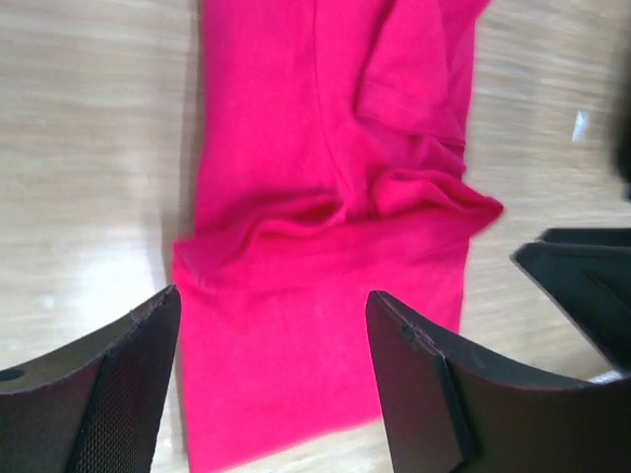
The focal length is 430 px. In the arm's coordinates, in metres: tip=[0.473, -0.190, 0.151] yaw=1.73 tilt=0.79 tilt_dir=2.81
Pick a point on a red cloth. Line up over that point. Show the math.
Red cloth: at (333, 195)
Going straight down, the gripper lands at: (195, 240)
Gap right in the image: about 0.094 m
Gap up in the image: about 0.023 m
Image right, in the arm's axes = (cos(yaw), sin(yaw)) = (cos(1.73), sin(1.73)) = (-0.159, 0.987)
Image up, in the arm's axes = (-sin(yaw), cos(yaw)) = (-0.987, -0.159)
Move = gap right * image right + gap up * image up = 0.094 * (-0.159, 0.987) + 0.023 * (-0.987, -0.159) = (-0.038, 0.089) m
Target = tip + move = (0.473, -0.190) + (-0.038, 0.089) = (0.435, -0.101) m
Distance to move = sqrt((-0.038)^2 + 0.089^2) = 0.097 m
Lined up before moving (within 0.02 m)? 0.097 >= 0.02, so no
